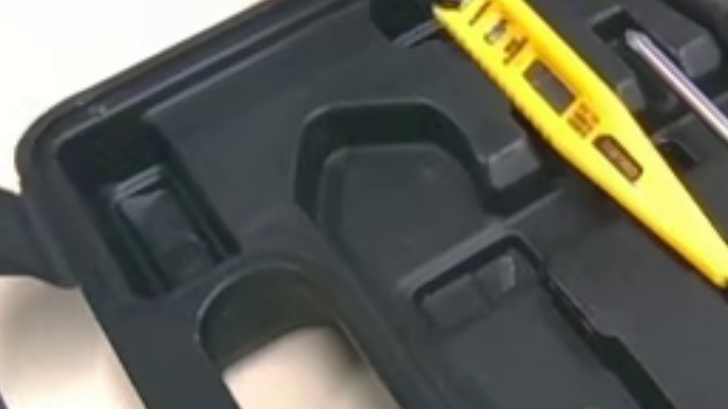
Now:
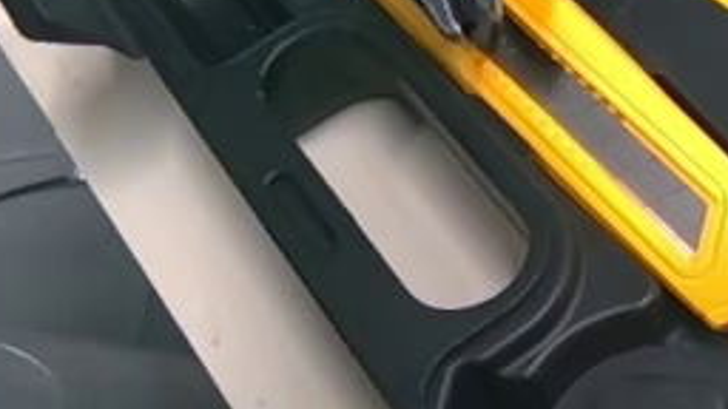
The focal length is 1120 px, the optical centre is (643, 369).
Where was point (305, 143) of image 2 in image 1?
[237, 377]
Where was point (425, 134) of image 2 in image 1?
[365, 379]
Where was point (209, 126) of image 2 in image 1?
[140, 367]
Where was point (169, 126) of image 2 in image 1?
[100, 343]
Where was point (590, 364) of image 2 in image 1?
out of view
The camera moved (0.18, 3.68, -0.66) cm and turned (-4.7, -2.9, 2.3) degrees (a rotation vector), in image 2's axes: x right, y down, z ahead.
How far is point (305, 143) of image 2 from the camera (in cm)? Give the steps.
In image 1: (237, 377)
Lens distortion: small
With the camera's turn undone = (237, 377) rotated by (4.7, 2.9, -2.3) degrees = (298, 301)
Parallax in y = 301 - 143 = 158 px
Pixels from centre = 301 - 369 = -68 px
Depth = (focal length · move down - pixels from centre · move ahead) / parallax = (1120 · 3.68 - (-68) · (-0.66)) / 158 = (4121.6 - 44.88) / 158 = 4076.72 / 158 = 25.8 cm
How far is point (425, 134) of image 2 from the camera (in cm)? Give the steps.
In image 1: (365, 379)
Lens distortion: small
With the camera's turn undone = (365, 379) rotated by (4.7, 2.9, -2.3) degrees = (423, 297)
Parallax in y = 297 - 134 = 163 px
Pixels from centre = 297 - 369 = -72 px
Depth = (focal length · move down - pixels from centre · move ahead) / parallax = (1120 · 3.68 - (-72) · (-0.66)) / 163 = (4121.6 - 47.52) / 163 = 4074.08 / 163 = 25.0 cm
